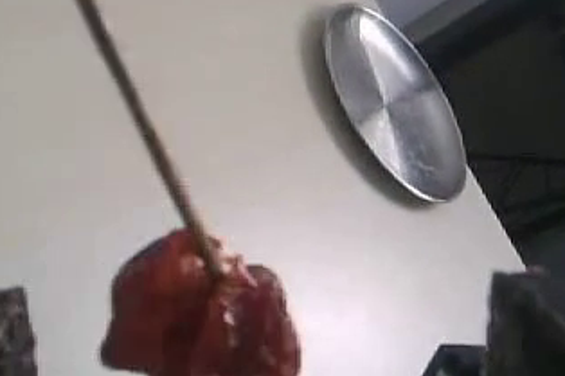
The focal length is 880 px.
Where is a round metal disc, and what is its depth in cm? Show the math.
Location: (394, 103)
Edge pixels: (338, 9), (451, 197)
Size in pixels = √((451 - 338)² + (197 - 9)²) = 219 px
Physical size ≈ 19.7 cm
Depth = focal length · physical size / size in pixels = 880 · 19.7 / 219 = 79.2 cm
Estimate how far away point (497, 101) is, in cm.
306.9
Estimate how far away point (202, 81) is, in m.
0.612
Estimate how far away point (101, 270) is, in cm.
46.4
